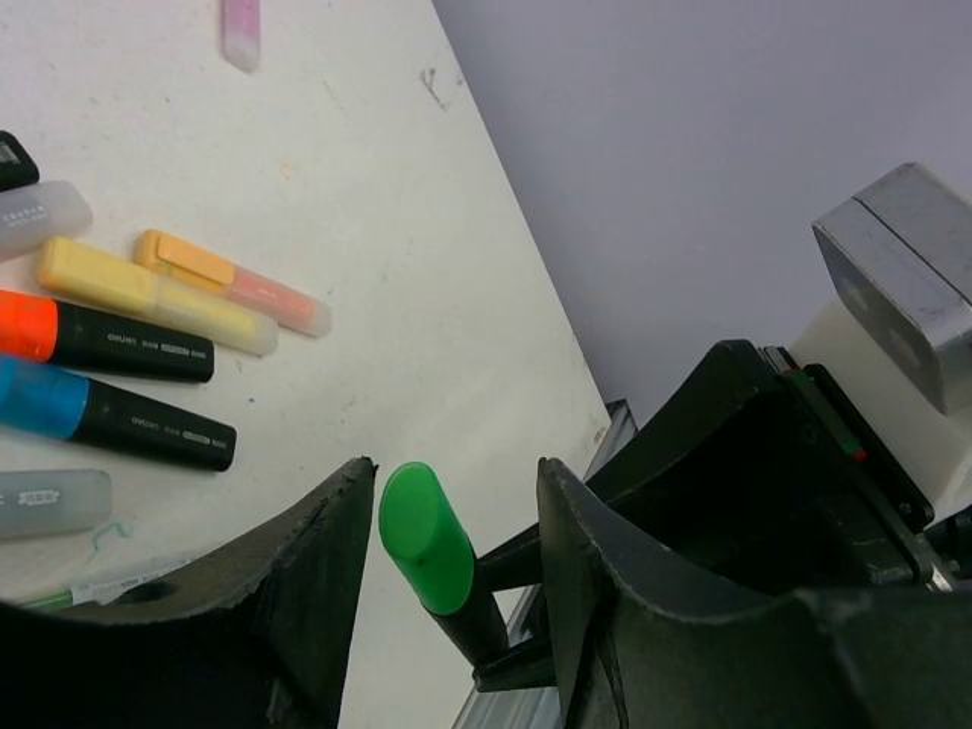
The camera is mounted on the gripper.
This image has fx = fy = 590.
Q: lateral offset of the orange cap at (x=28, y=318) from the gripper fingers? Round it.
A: Maybe 7 inches left.
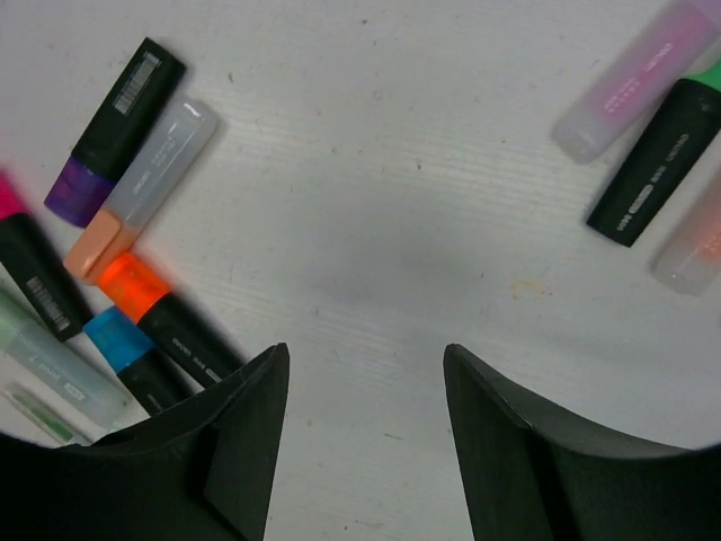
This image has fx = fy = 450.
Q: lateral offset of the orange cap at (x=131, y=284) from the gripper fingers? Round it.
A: Maybe 5 inches left.
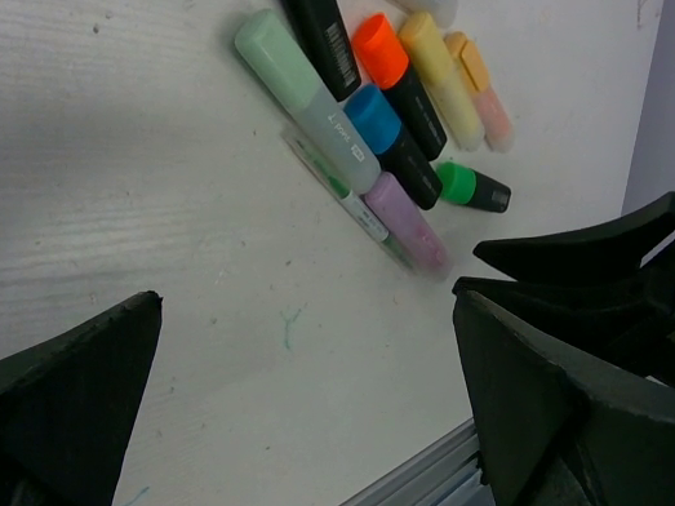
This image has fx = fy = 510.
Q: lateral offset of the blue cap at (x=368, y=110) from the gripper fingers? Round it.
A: Maybe 1 inch right.
